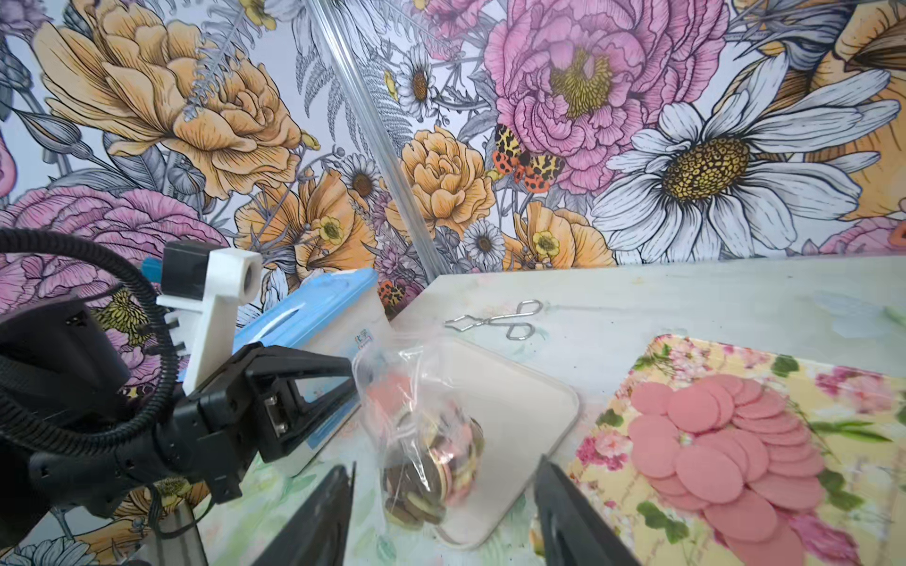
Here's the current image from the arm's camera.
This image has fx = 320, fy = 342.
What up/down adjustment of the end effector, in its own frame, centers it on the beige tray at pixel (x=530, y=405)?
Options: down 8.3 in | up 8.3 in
down 8.3 in
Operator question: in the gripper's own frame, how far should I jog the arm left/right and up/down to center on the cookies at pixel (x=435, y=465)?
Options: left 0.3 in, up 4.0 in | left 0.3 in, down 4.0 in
left 0.3 in, down 4.0 in
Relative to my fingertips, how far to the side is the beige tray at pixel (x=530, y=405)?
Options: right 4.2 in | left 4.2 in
right 4.2 in
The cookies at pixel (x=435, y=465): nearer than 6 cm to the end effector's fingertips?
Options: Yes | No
No
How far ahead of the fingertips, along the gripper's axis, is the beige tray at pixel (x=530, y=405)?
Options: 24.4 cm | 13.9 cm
24.4 cm
